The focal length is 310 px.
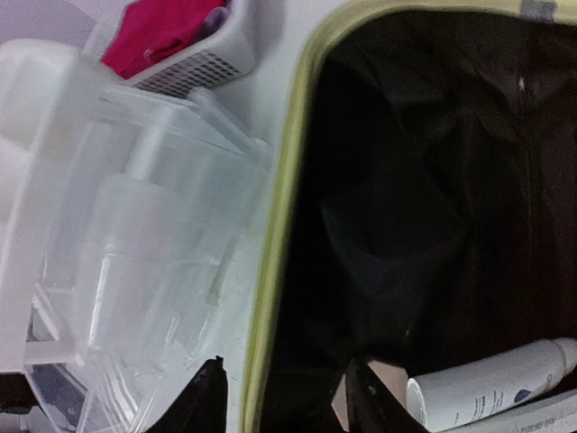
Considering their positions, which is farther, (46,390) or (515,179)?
(46,390)

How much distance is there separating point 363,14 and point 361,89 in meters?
0.068

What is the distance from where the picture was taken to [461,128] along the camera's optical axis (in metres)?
0.234

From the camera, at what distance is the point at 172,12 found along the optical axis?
365 millimetres

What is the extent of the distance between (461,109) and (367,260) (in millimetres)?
160

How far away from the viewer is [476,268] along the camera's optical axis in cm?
20.5

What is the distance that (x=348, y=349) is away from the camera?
0.780 feet

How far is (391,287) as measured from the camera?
23.4cm

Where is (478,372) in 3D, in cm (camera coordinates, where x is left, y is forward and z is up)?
(-13.5, 16.6, -10.6)

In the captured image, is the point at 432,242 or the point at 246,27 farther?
the point at 246,27

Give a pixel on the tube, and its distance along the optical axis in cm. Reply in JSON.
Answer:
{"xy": [491, 388], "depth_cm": 15.3}

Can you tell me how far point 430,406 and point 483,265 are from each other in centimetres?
11.4

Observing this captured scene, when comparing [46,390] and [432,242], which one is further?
[46,390]

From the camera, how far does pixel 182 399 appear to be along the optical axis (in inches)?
2.67

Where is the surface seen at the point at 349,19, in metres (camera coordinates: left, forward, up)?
(-0.053, 0.209, 0.158)

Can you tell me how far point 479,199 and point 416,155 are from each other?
0.067 m

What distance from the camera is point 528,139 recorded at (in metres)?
0.214

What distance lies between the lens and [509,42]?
0.190 m
